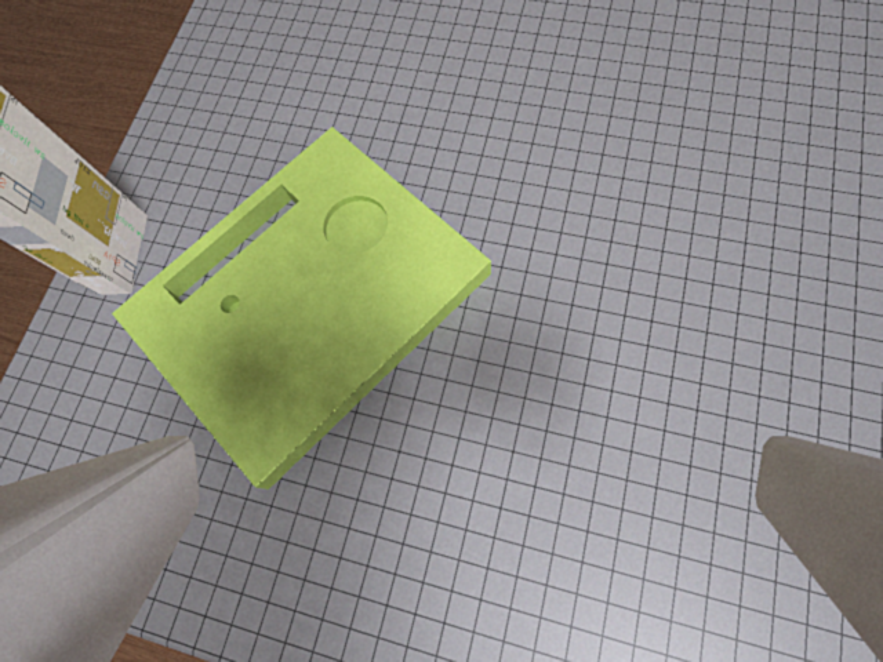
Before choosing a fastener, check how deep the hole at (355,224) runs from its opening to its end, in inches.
0.2

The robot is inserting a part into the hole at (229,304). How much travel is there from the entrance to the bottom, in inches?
0.4

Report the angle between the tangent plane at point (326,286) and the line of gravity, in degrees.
90

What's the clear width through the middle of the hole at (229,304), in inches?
0.4

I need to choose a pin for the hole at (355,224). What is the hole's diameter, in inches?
1.4

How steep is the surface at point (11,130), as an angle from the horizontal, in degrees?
90

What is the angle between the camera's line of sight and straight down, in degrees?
20

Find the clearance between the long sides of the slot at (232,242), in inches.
0.7

